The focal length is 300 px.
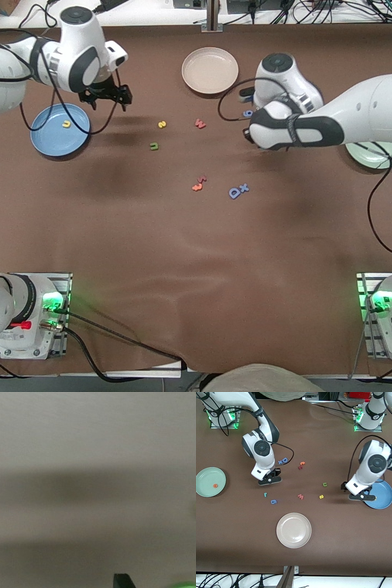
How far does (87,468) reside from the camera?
0.255 metres

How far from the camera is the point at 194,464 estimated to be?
0.267 meters

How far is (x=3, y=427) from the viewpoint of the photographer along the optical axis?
239 mm

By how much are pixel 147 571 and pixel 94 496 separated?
8.2 centimetres

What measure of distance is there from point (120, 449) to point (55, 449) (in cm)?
5.4

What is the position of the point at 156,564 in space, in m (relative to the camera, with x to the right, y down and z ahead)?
(0.050, 0.064, 0.281)

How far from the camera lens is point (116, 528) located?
0.884ft

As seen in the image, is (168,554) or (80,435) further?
(168,554)

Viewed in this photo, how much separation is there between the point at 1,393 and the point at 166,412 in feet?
0.450

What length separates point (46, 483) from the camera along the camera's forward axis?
0.831 ft

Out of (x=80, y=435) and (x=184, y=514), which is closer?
(x=80, y=435)

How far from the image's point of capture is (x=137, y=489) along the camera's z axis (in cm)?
26.5

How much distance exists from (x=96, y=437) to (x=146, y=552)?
110 mm

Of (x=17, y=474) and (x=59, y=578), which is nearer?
(x=17, y=474)

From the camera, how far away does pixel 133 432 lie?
254mm

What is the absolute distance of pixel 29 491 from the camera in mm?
253

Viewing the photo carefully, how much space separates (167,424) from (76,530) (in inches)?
4.65

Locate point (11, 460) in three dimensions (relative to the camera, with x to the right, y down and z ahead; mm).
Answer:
(-73, -25, 245)

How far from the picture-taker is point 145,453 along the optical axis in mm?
259

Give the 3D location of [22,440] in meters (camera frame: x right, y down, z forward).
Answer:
(-0.063, -0.041, 0.243)
